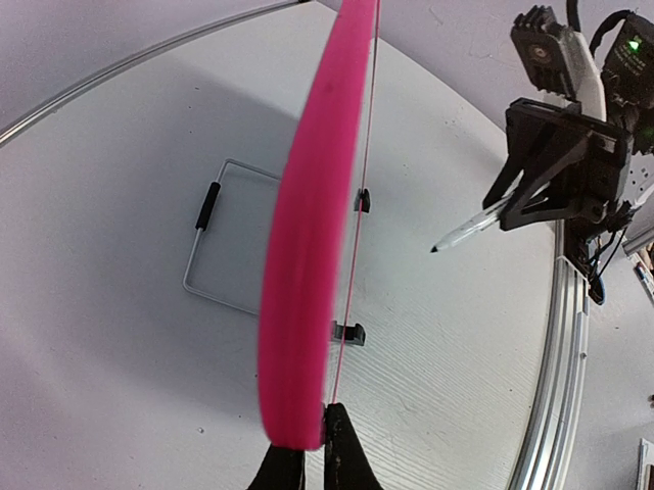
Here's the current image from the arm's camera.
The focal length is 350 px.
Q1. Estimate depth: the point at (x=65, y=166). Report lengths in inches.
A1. 11.7

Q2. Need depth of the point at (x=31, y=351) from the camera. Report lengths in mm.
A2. 211

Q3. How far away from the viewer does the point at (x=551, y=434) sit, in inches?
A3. 13.1

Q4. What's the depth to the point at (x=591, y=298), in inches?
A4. 19.9

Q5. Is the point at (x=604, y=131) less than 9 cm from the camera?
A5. no

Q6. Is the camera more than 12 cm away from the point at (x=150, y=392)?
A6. yes

